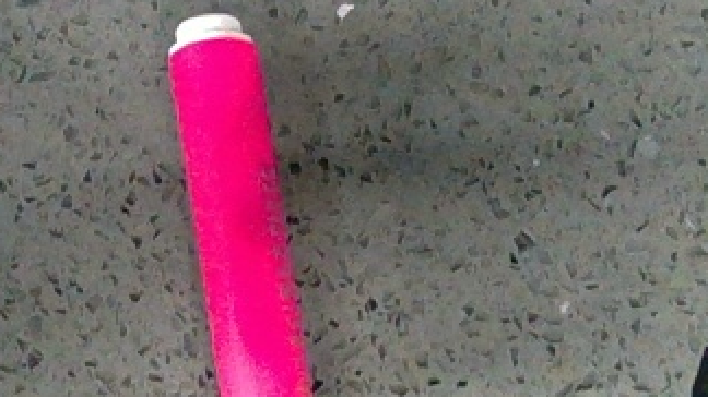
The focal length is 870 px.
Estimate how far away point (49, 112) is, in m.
0.160
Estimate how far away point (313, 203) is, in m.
0.154
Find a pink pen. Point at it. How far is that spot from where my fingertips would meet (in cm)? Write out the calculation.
Where the fingertips would meet: at (318, 363), depth ≈ 10.0 cm
Pink pen: at (217, 79), depth ≈ 14.4 cm
Ahead = object depth - fingertip depth = 14.4 - 10.0 = 4.4 cm
Right of the fingertips ≈ -1.3 cm
Down from the fingertips ≈ -3.7 cm
Straight-line distance = sqrt(ahead^2 + right^2 + down^2) = sqrt(4.4^2 + (-1.3)^2 + (-3.7)^2) = 5.9 cm
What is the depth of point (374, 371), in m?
0.150
